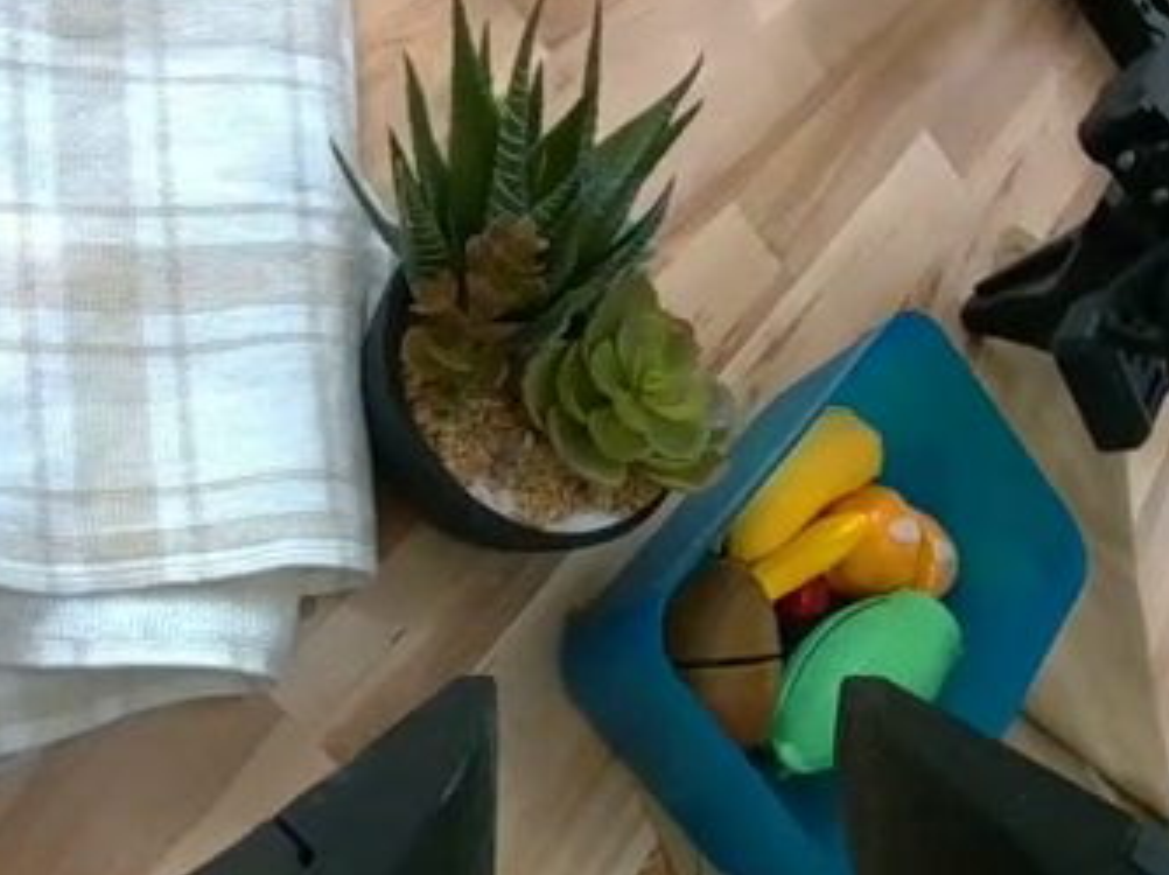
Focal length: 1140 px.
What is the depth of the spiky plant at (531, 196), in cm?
28.9
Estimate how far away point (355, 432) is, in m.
0.309
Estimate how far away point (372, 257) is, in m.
0.328
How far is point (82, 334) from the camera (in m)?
0.292
